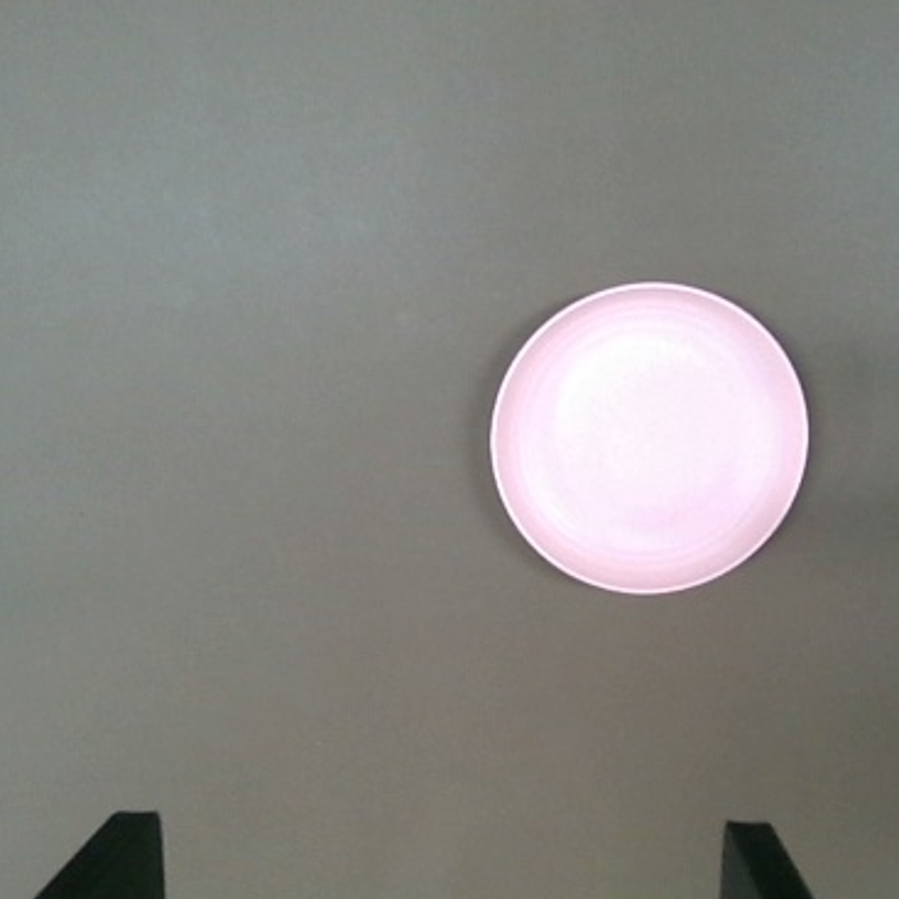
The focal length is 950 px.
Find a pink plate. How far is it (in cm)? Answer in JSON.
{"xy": [652, 410], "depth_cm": 61.4}
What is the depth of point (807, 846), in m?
0.689
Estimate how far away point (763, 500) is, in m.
0.612
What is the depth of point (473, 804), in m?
0.697
